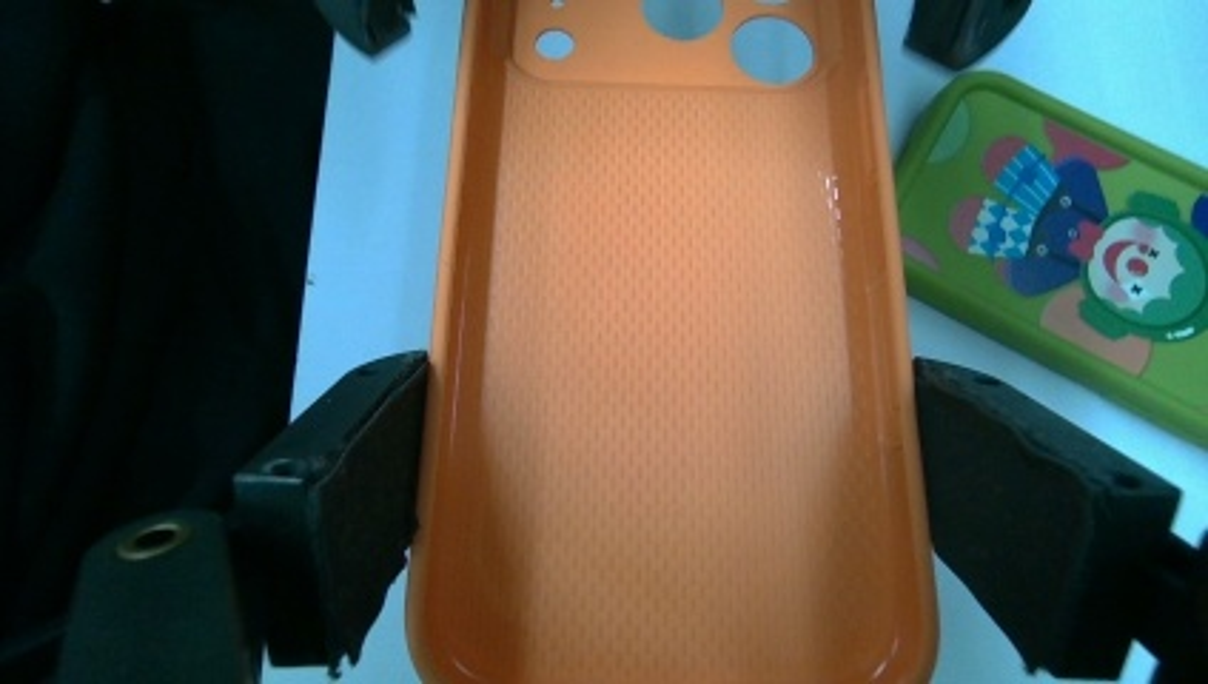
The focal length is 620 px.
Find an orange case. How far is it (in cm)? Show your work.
Position in the image: (673, 537)
Edges: (434, 342), (904, 342)
Apparent size = 904 − 434 = 470 px
Real size ≈ 6.6 cm
Depth = focal length × real size / apparent size = 620 × 6.6 / 470 = 8.7 cm
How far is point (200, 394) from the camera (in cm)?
25.2
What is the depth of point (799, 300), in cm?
9.5
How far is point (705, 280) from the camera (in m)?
0.095
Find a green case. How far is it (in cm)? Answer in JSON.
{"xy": [1055, 212], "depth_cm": 18.3}
